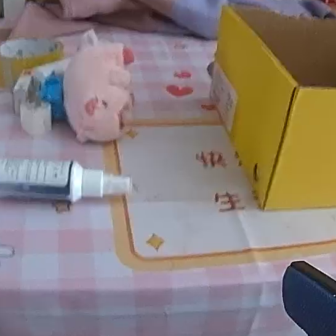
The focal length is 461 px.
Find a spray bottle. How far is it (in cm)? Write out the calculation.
Position in the image: (54, 179)
Edges: (57, 201), (58, 161)
Size in pixels = √((58 - 57)² + (201 - 161)²) = 40 px
Physical size ≈ 3.3 cm
Depth = focal length × physical size / size in pixels = 461 × 3.3 / 40 = 38.0 cm
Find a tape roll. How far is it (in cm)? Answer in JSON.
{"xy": [27, 58], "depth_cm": 52.5}
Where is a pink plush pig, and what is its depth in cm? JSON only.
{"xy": [101, 91], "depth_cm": 44.1}
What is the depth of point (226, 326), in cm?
33.9
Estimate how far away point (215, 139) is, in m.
0.481
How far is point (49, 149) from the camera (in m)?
0.446
